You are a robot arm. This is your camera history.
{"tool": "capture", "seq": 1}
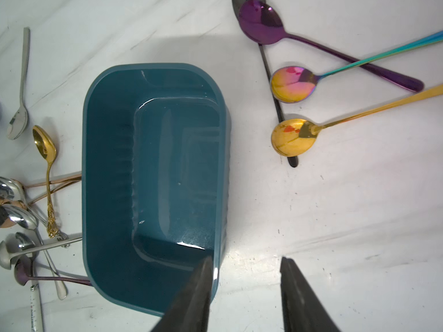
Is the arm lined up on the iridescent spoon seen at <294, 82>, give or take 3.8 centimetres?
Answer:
No.
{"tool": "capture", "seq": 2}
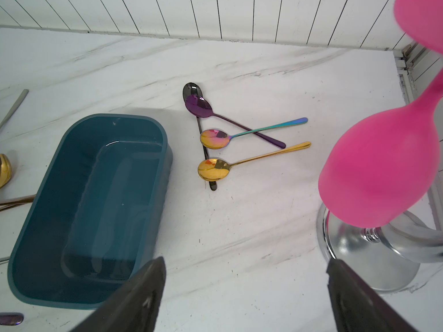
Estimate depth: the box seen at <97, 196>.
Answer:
32.6 centimetres.
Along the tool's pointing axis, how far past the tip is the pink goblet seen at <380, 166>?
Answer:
6.3 centimetres.
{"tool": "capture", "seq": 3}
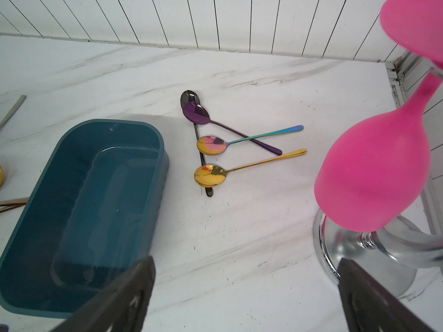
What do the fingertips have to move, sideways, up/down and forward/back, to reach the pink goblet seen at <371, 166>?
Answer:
9.4 centimetres to the right, 1.9 centimetres up and 6.6 centimetres forward.
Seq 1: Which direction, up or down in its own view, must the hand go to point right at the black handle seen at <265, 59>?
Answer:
Up.
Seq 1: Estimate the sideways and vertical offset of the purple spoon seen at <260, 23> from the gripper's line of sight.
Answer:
1.4 centimetres to the right and 12.0 centimetres up.
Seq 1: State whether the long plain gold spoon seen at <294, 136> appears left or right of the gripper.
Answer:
Right.
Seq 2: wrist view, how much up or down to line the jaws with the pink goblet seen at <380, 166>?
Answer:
2.1 centimetres up.
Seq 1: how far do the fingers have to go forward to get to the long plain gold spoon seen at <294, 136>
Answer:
13.4 centimetres.
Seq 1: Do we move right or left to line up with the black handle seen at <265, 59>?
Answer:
Right.
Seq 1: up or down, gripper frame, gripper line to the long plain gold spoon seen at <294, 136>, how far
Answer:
1.6 centimetres up.
